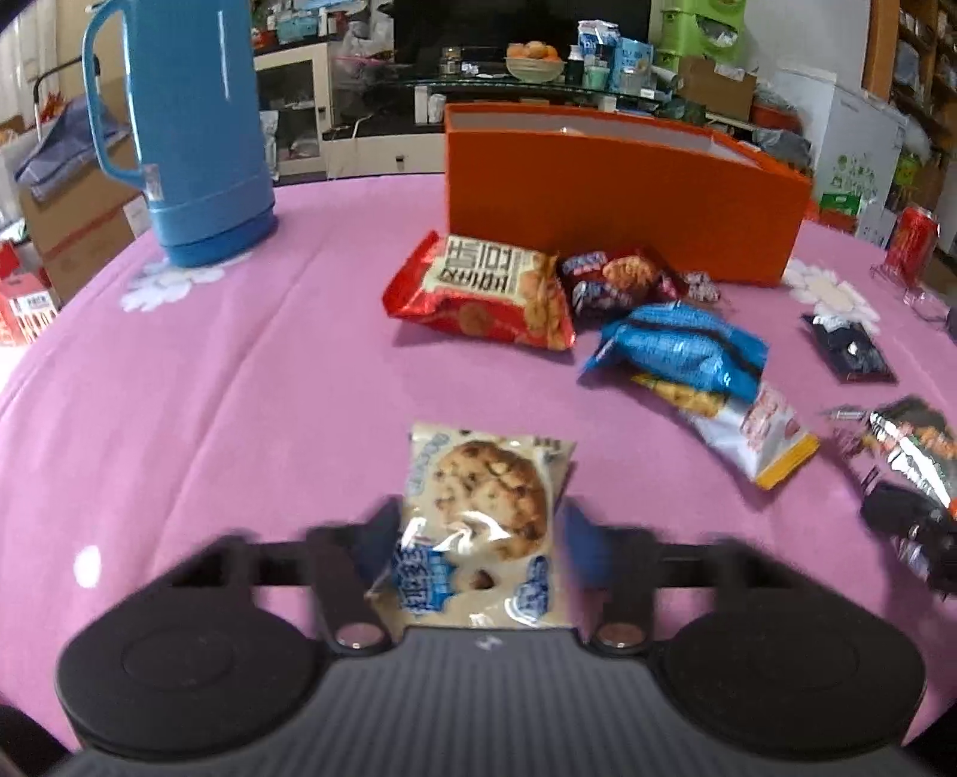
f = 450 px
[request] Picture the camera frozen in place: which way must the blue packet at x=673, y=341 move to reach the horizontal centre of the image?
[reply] Left
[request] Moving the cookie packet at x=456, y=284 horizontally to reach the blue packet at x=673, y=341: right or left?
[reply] Right
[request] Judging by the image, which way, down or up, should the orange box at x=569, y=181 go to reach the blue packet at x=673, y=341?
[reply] Down
